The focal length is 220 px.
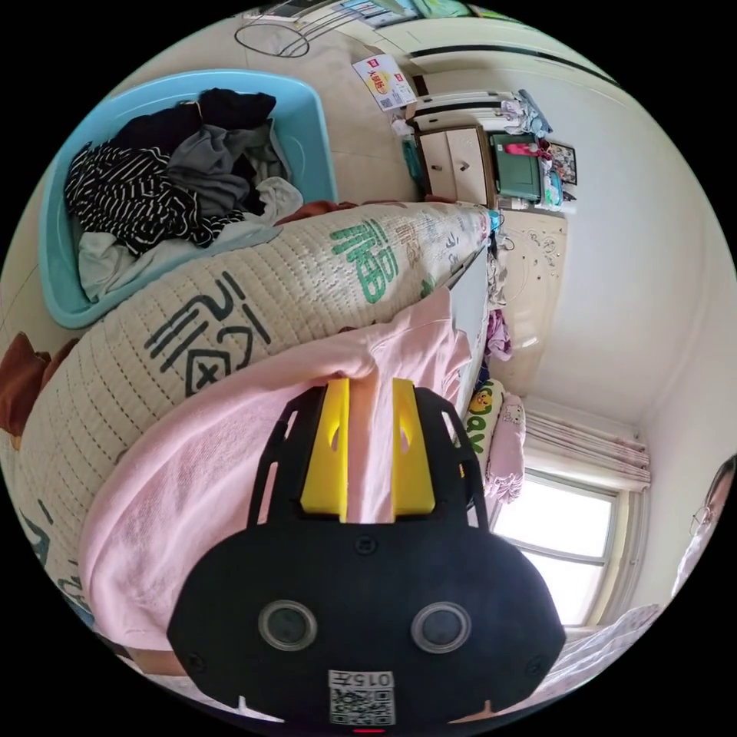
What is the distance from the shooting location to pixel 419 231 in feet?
1.13

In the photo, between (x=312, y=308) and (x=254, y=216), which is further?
(x=254, y=216)

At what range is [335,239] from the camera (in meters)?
0.19

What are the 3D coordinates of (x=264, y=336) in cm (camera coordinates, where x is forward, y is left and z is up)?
(14.1, 7.5, 2.8)

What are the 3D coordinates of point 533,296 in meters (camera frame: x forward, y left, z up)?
(1.532, -1.459, 0.715)

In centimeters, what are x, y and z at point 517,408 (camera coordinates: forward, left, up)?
(153.1, -120.9, -26.3)

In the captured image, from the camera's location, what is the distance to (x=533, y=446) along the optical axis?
1717 mm

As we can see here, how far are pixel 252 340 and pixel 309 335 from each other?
4.9cm

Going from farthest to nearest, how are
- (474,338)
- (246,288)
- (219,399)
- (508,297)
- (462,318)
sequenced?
1. (508,297)
2. (474,338)
3. (462,318)
4. (246,288)
5. (219,399)

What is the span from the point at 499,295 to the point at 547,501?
79.61 inches

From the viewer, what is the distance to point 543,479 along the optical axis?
1.61 m

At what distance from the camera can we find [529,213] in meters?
1.08

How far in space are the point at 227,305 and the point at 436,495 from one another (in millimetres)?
156

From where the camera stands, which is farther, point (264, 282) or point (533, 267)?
point (533, 267)

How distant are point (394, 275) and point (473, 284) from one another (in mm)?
616

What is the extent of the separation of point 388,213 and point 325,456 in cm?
34.8

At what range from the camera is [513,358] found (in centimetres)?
200.3

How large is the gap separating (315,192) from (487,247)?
1.12 meters

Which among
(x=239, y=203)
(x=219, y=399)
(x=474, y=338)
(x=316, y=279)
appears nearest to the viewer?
(x=219, y=399)

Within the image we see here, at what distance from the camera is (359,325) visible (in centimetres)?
23.5

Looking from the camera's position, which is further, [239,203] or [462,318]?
[462,318]

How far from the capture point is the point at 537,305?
1.57m

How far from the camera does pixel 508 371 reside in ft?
6.92
